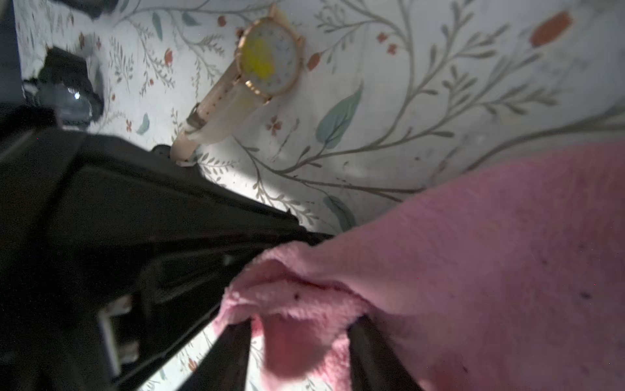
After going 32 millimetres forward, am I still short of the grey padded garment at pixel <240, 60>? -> no grey padded garment visible
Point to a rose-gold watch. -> <273, 56>
